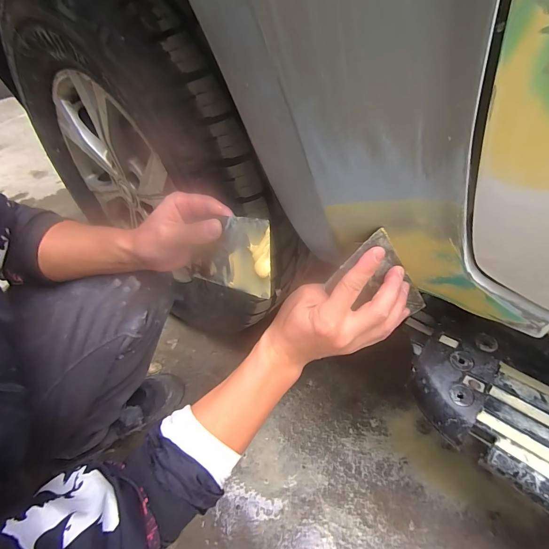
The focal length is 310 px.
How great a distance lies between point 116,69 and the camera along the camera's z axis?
369 millimetres

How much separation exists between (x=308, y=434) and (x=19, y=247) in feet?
1.78

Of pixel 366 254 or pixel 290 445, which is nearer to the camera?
pixel 366 254

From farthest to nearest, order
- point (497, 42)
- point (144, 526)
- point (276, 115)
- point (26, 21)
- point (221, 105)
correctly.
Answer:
point (26, 21)
point (221, 105)
point (144, 526)
point (276, 115)
point (497, 42)

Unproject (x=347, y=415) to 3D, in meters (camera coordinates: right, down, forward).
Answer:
(0.143, 0.276, 0.609)

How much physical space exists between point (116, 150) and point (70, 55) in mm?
153

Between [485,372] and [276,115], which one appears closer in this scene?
[276,115]

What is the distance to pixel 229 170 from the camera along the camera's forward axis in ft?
1.24

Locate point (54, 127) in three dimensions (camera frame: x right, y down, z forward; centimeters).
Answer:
(-47.6, -31.9, 67.4)

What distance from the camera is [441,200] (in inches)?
8.59

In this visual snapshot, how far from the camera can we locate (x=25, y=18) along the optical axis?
1.459 ft

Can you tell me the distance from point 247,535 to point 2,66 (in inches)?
43.26

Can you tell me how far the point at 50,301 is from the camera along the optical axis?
406 mm

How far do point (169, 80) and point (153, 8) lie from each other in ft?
0.23

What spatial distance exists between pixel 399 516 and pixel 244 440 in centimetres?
36.0

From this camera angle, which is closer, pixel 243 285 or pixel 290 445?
pixel 243 285

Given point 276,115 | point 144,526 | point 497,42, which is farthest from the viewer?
point 144,526

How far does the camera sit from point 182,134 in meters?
0.37

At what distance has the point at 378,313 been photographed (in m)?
0.27

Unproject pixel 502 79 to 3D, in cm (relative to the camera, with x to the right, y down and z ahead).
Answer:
(11.8, -10.1, 16.1)

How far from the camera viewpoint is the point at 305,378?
674mm

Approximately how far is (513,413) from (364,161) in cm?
26.9

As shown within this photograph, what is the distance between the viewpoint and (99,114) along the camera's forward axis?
20.09 inches
